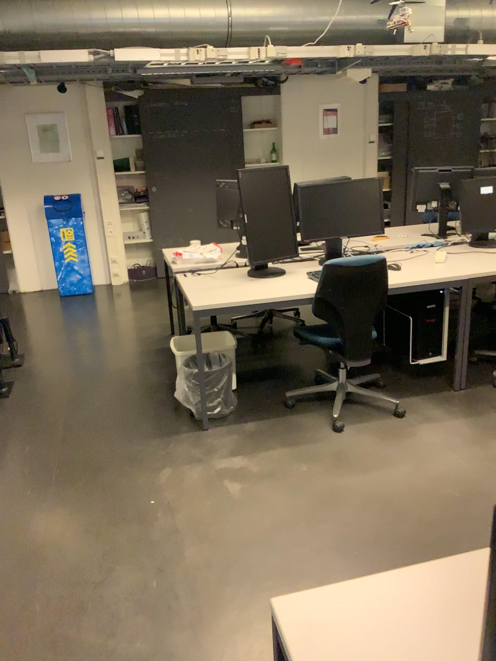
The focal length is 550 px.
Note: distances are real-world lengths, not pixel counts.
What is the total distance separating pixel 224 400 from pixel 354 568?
54.6 inches

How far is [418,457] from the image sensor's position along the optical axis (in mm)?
2703

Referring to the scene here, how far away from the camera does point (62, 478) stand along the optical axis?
2.68 m

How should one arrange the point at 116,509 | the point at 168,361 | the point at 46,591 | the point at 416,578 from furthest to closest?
the point at 168,361 > the point at 116,509 > the point at 46,591 > the point at 416,578

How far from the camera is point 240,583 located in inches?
77.6

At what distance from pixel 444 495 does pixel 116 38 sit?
412 centimetres

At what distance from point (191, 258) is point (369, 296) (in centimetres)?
144

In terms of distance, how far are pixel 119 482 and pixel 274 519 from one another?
787mm

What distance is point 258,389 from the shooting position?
3.54 meters

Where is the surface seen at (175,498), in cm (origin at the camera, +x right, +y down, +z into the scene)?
(-32, 79, 248)

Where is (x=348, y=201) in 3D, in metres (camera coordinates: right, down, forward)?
(0.65, -0.78, 3.52)

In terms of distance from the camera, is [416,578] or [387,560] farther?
[387,560]

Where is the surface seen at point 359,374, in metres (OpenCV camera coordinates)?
(0.74, 0.34, 3.65)

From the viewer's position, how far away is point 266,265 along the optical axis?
11.5 feet

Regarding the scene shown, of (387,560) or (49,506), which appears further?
(49,506)

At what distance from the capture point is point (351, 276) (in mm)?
2854

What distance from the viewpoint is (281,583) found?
1952 millimetres

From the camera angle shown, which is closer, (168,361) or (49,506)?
(49,506)

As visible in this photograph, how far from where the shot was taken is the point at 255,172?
3.26 metres

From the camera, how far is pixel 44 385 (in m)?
3.77

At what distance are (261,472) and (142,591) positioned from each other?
2.78 feet

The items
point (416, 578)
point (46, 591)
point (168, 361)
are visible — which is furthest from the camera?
point (168, 361)

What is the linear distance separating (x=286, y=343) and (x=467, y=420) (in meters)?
1.59
